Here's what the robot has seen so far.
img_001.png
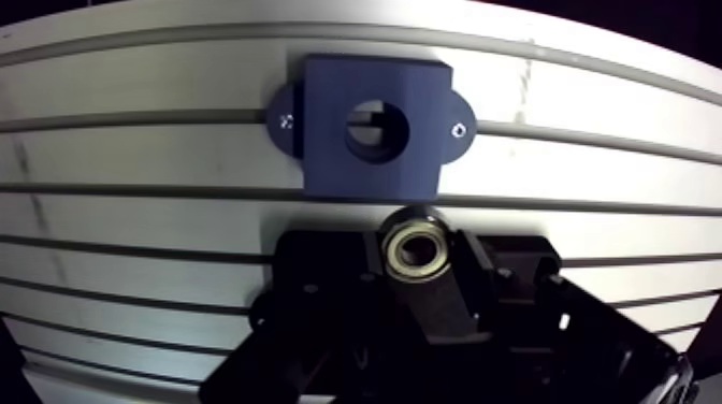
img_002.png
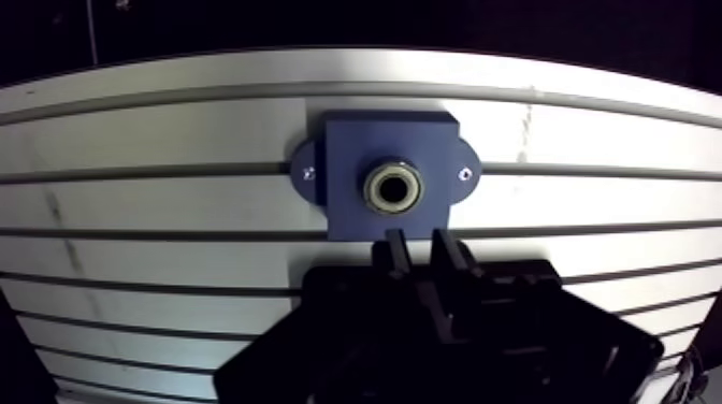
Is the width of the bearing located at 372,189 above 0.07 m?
No.
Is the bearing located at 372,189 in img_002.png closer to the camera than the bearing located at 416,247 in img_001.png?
No.
